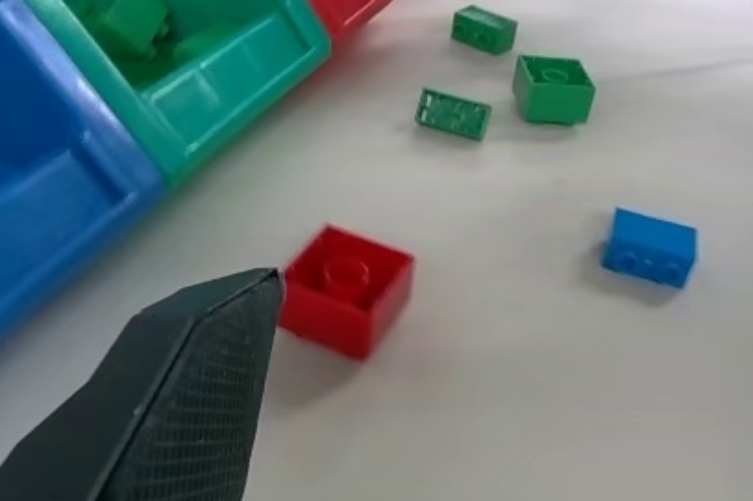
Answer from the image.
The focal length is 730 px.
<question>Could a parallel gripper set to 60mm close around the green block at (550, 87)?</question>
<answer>Yes.</answer>
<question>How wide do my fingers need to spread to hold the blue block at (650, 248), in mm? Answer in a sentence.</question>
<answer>The width of the blue block at (650, 248) is 30mm.</answer>
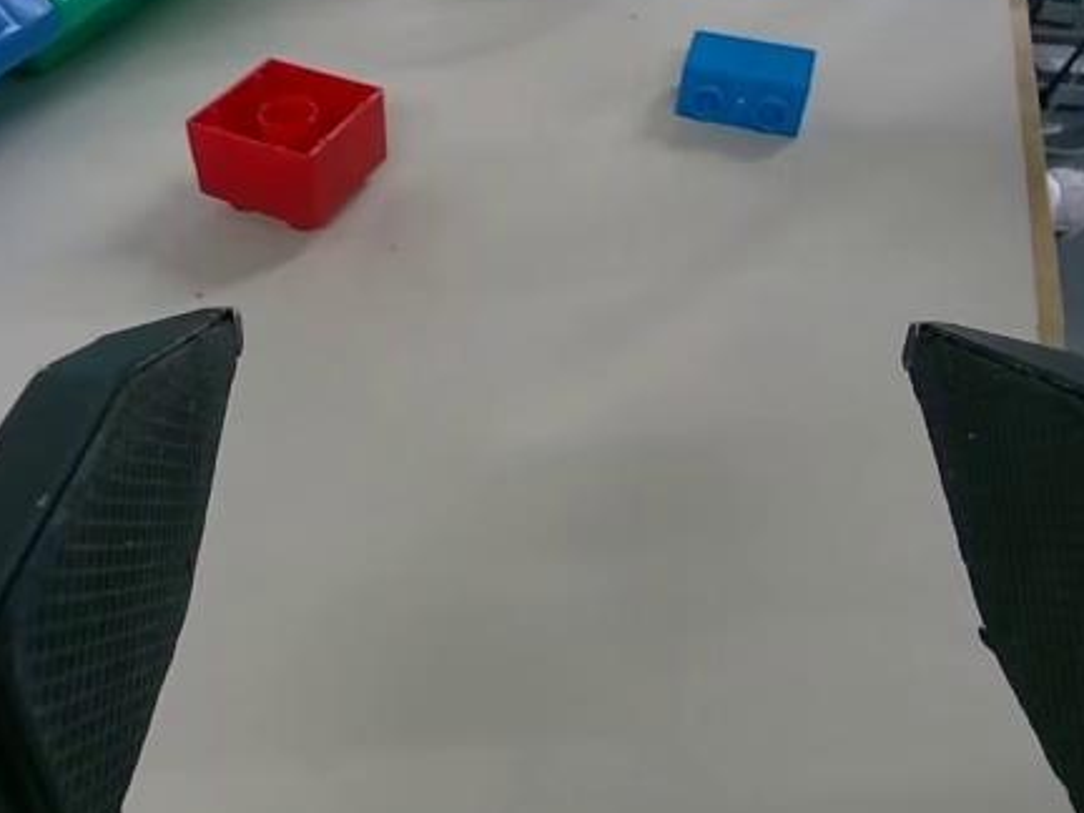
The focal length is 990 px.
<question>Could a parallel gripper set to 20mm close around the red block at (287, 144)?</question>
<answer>No.</answer>
